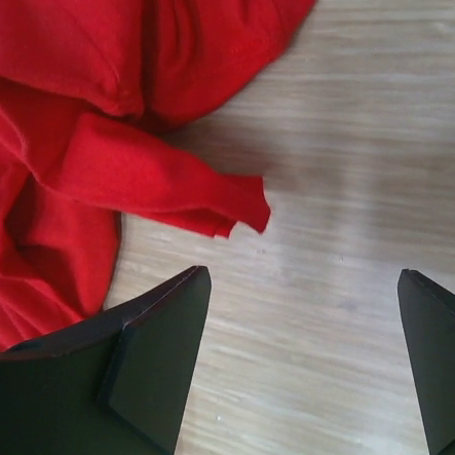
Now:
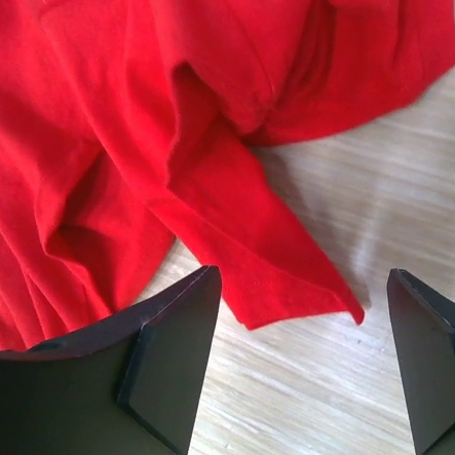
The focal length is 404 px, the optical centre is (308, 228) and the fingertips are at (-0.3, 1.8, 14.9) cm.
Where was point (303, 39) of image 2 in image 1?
[151, 16]
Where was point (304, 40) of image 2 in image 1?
[153, 16]
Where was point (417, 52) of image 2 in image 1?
out of view
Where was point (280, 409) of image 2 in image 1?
[252, 375]
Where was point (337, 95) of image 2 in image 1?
[211, 62]
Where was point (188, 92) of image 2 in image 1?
[19, 101]
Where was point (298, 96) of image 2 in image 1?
[171, 71]
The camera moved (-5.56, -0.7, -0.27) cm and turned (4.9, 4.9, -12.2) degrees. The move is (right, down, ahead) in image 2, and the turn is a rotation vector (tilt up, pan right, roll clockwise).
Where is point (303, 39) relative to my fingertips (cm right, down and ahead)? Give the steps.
Same point in image 1: (151, 16)
Lens distortion: small
With the camera's turn undone = (151, 16) rotated by (-4.9, -4.9, 12.2) degrees = (163, 21)
Parallax in x = 163 - 303 = -140 px
Pixels from centre = 163 - 308 = -145 px
Depth = (focal length * move right - pixels from centre * move ahead) / parallax = (404 * (-5.56) - (-145) * (-0.27)) / (-140) = (-2246.24 - 39.15) / (-140) = -2285.39 / (-140) = 16.3 cm
Right of the camera = (x - centre x) * depth / focal length = (303 - 308) * 16.3 / 404 = -0.2 cm
Down from the camera = (y - centre y) * depth / focal length = (39 - 228) * 16.3 / 404 = -7.6 cm
From the fingertips = (right, down, depth) - fingertips = (-0.2, -7.6, 16.3) - (-0.3, 1.8, 14.9) = (0.1, -9.4, 1.4) cm
Between the fingers? no
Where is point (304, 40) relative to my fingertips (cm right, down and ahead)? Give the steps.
Same point in image 1: (153, 16)
Lens distortion: small
With the camera's turn undone = (153, 16) rotated by (-4.9, -4.9, 12.2) degrees = (165, 22)
Parallax in x = 165 - 304 = -139 px
Pixels from centre = 165 - 308 = -143 px
Depth = (focal length * move right - pixels from centre * move ahead) / parallax = (404 * (-5.56) - (-143) * (-0.27)) / (-139) = (-2246.24 - 38.61) / (-139) = -2284.85 / (-139) = 16.4 cm
Right of the camera = (x - centre x) * depth / focal length = (304 - 308) * 16.4 / 404 = -0.2 cm
Down from the camera = (y - centre y) * depth / focal length = (40 - 228) * 16.4 / 404 = -7.6 cm
From the fingertips = (right, down, depth) - fingertips = (-0.2, -7.6, 16.4) - (-0.3, 1.8, 14.9) = (0.1, -9.4, 1.5) cm
Between the fingers? no
